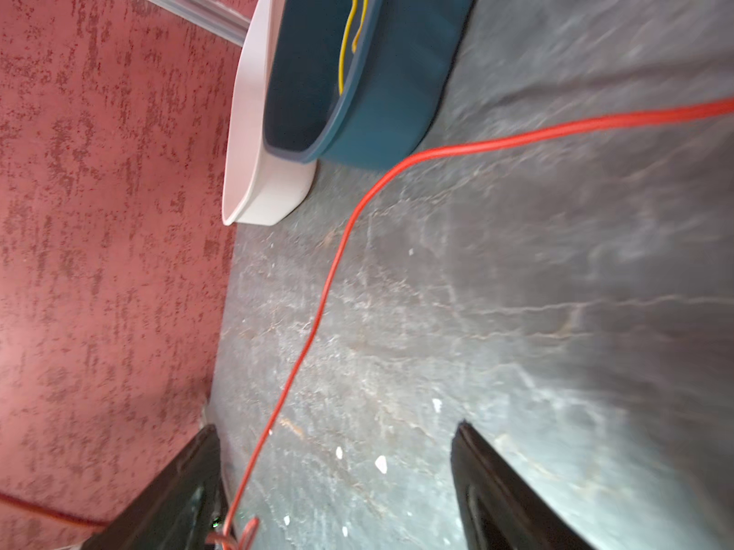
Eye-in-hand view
Distance from the end of the fingers to the blue tray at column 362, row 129, please. Report lengths in centimetres.

around 13.7 centimeters

